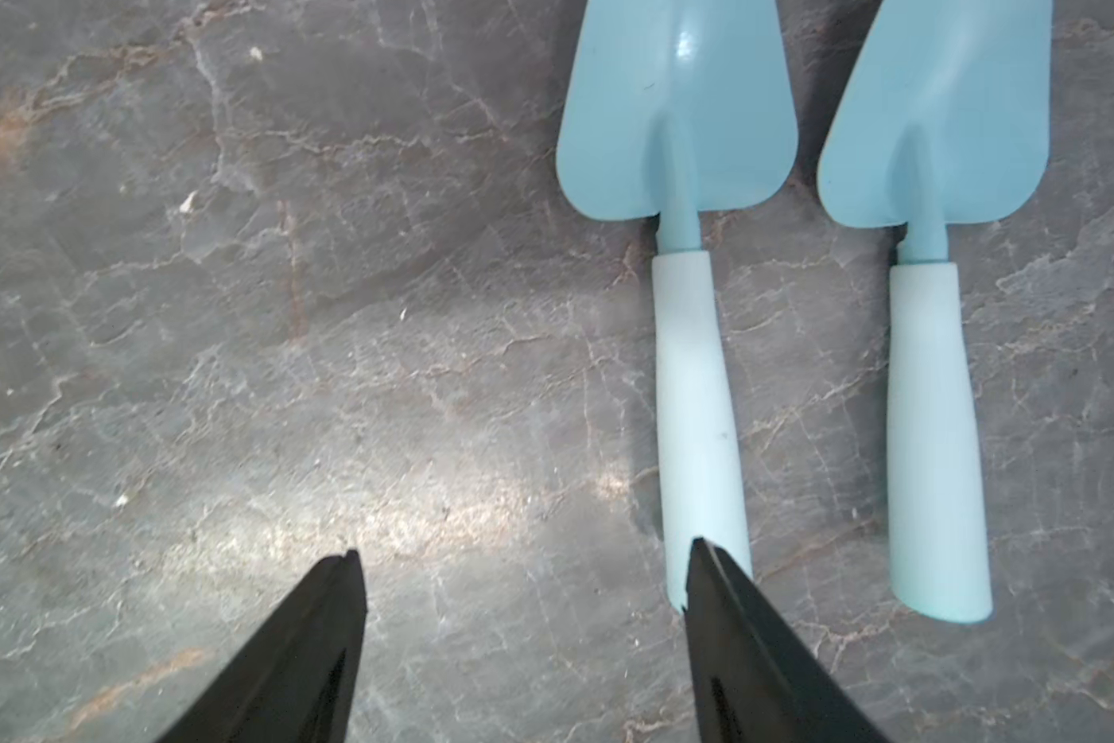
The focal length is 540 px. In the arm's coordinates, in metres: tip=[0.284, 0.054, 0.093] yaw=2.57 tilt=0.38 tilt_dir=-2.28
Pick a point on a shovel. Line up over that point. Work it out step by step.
Shovel: pixel (677, 138)
Spot straight below the gripper: (505, 432)
Error right in the picture ≈ 0.052 m
Error up in the picture ≈ 0.089 m
Picture right, in the arm's axes = (cos(yaw), sin(yaw)) = (cos(2.57), sin(2.57)) = (-0.841, 0.541)
Picture up, in the arm's axes = (-sin(yaw), cos(yaw)) = (-0.541, -0.841)
Move = error right × picture right + error up × picture up = 0.052 × (-0.841, 0.541) + 0.089 × (-0.541, -0.841) = (-0.092, -0.047) m
Goal = tip + move = (0.284, 0.054) + (-0.092, -0.047) = (0.192, 0.007) m
Distance to move = √((-0.092)² + (-0.047)²) = 0.103 m
Lined up before the move (within 0.02 m)? 0.103 ≥ 0.02, so no
